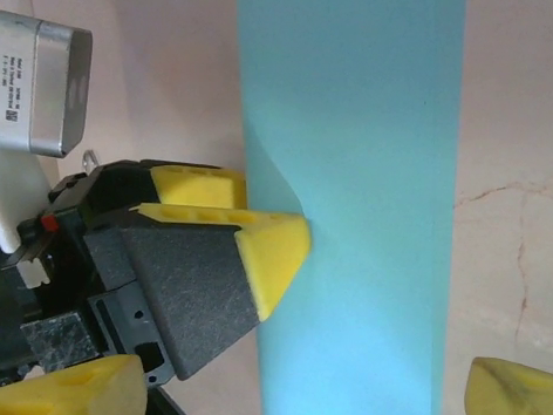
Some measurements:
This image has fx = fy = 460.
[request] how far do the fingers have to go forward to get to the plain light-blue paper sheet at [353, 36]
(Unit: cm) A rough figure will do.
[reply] 11cm
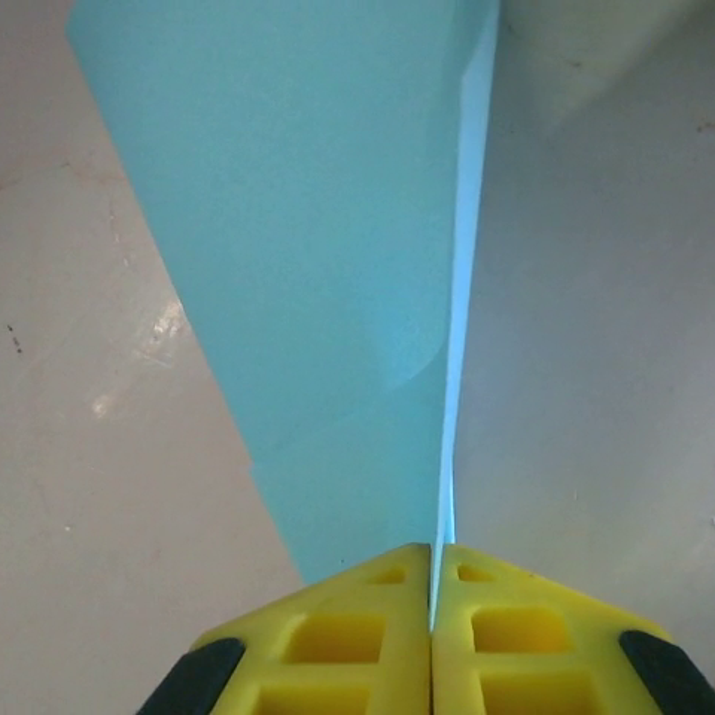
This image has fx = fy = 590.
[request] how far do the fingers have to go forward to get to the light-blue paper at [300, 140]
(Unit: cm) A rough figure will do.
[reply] 5cm
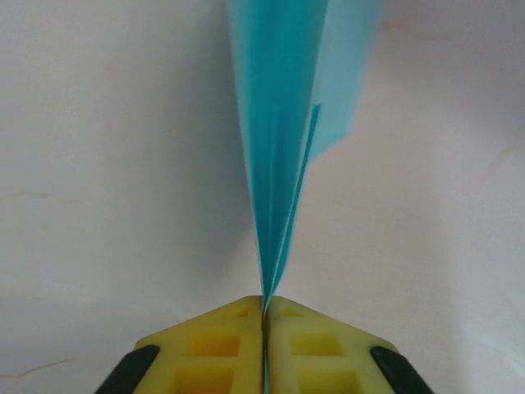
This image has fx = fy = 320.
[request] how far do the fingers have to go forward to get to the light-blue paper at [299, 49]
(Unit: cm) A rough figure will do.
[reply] 8cm
